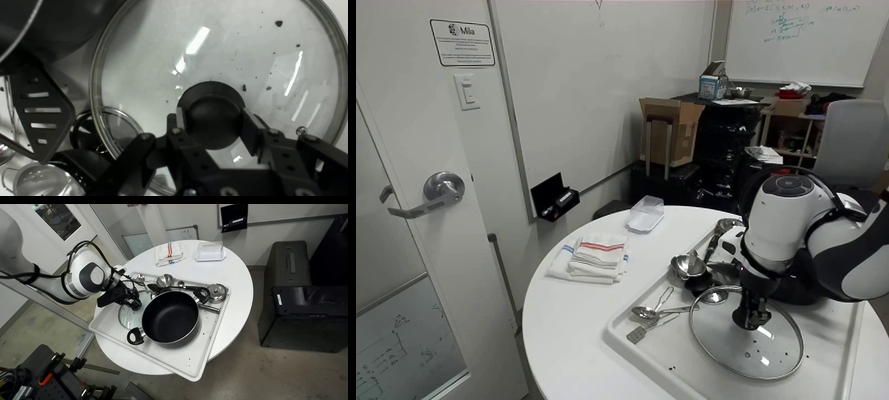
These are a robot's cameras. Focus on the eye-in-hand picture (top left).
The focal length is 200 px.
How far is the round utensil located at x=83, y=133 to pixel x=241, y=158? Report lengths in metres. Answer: 0.187
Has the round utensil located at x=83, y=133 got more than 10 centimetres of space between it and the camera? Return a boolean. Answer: True
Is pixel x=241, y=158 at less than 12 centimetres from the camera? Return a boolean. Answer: False
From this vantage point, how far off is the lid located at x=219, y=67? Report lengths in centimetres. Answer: 19.6
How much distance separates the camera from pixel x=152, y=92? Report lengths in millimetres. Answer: 212
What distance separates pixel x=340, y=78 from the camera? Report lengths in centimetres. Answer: 18.2
